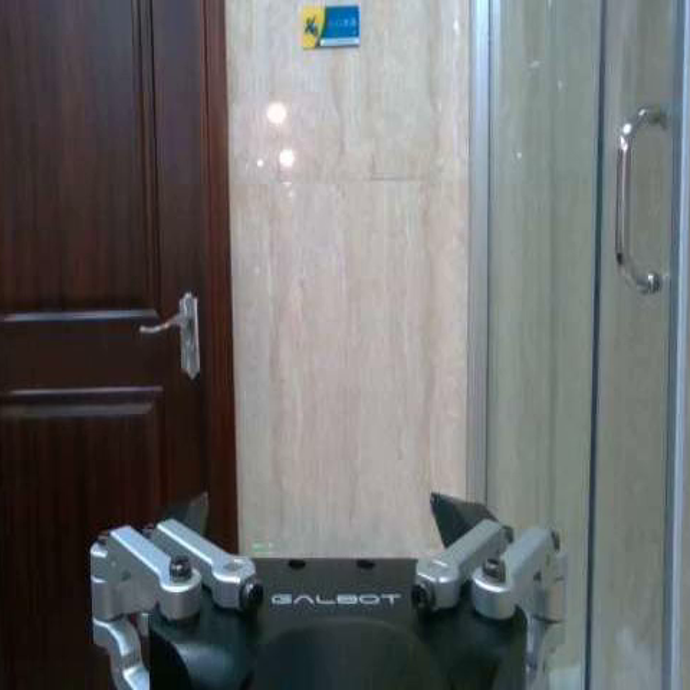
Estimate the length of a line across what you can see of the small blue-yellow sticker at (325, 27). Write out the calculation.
Physical size ≈ 11.9 cm
Edge pixels: (304, 27), (360, 27)
Size in the image = 360 - 304 = 56 px
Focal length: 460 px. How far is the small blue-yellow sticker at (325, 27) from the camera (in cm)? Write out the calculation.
Depth = focal length · physical size / size in the image = 460 · 11.9 / 56 = 97.8 cm
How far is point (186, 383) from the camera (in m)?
1.11
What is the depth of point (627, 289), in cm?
57.7
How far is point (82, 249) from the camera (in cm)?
109.2
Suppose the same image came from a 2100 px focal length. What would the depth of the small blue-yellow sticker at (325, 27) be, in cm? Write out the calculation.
Depth = focal length · physical size / size in the image = 2100 · 11.9 / 56 = 446.2 cm
